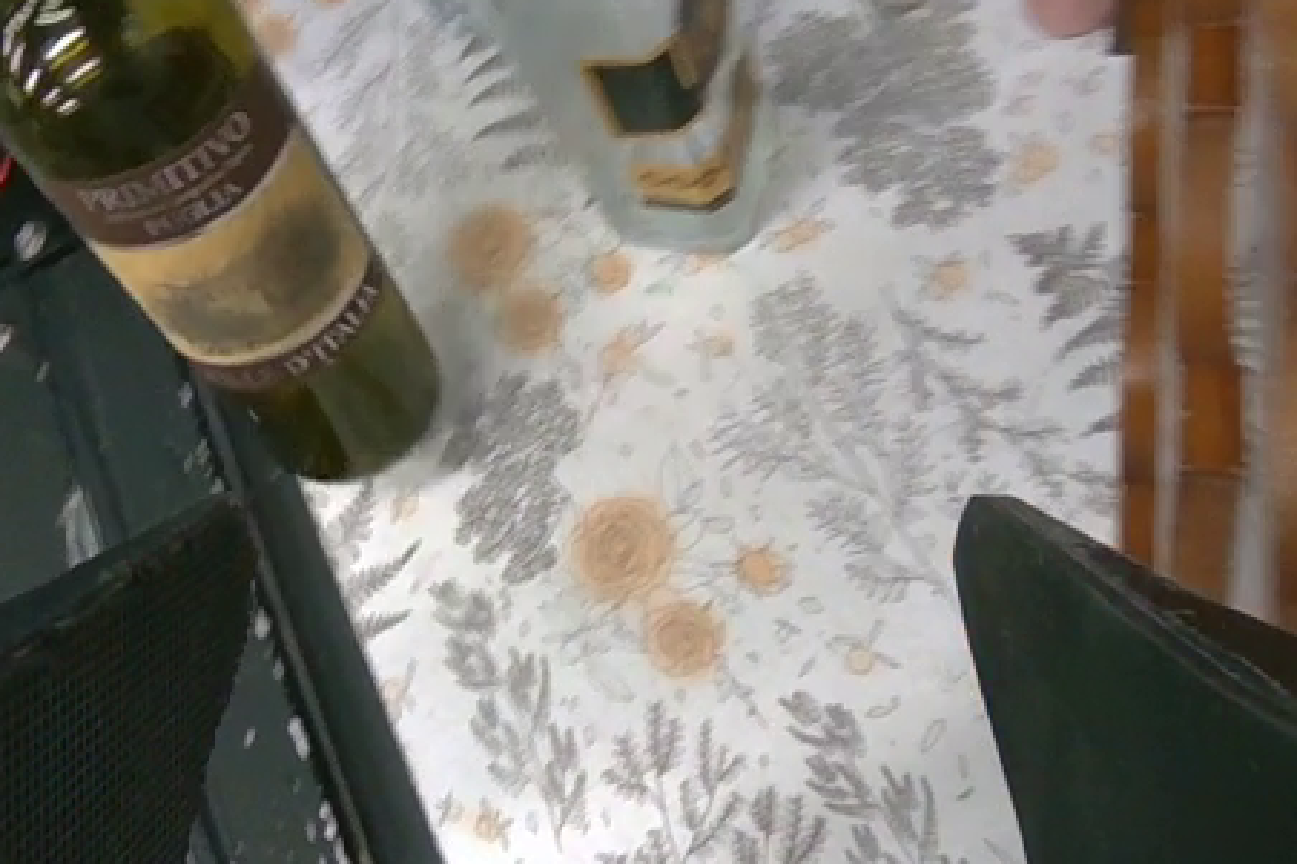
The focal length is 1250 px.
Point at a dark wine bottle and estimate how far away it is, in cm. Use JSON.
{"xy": [142, 116], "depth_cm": 32.3}
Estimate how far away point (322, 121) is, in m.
0.584
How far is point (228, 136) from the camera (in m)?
0.339
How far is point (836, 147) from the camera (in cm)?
50.9
